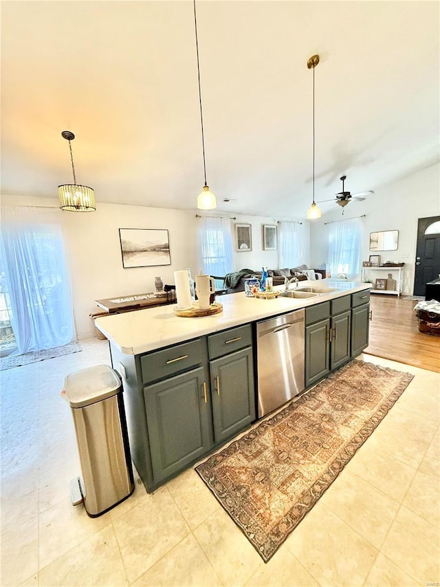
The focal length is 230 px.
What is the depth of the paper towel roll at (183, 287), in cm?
179.2
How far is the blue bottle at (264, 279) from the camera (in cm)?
249.8
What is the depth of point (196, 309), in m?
1.715
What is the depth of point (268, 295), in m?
2.217
